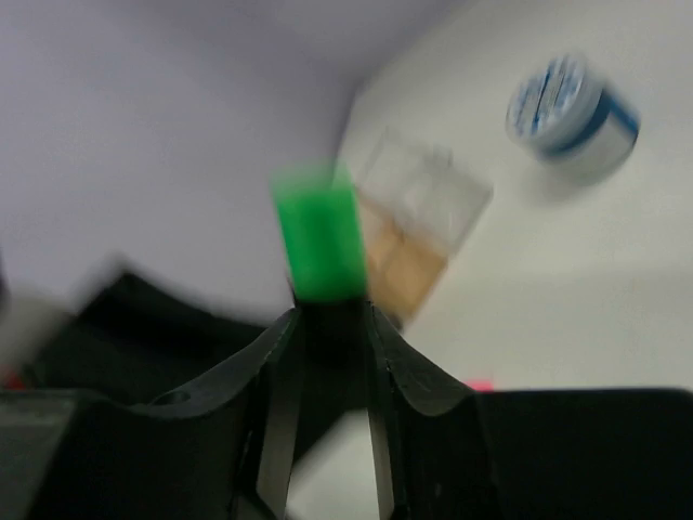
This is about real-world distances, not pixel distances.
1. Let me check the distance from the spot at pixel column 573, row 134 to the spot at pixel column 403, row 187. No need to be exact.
My estimate is 27 centimeters.
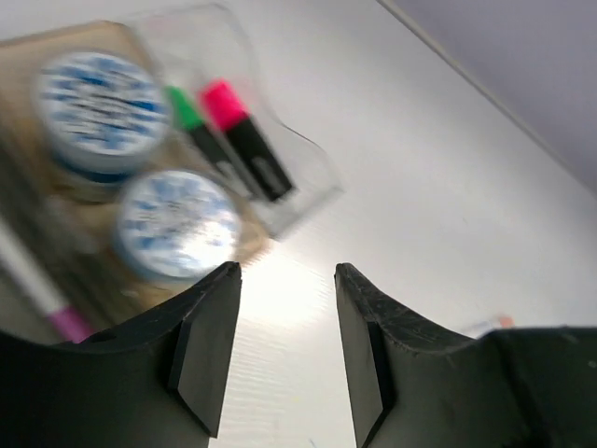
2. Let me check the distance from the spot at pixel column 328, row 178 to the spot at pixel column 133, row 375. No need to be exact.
My estimate is 31 centimeters.
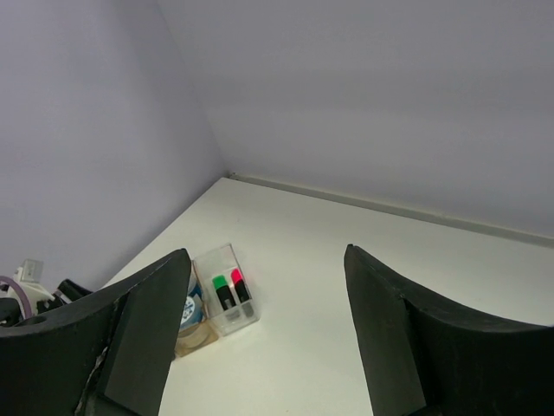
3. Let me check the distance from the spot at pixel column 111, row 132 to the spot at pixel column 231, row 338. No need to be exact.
My estimate is 50 centimeters.
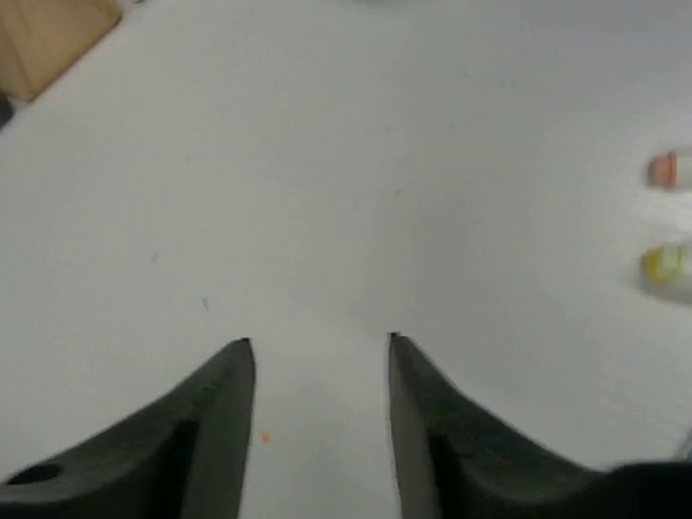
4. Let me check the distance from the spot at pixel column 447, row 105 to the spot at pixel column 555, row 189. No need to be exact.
My estimate is 6 centimeters.
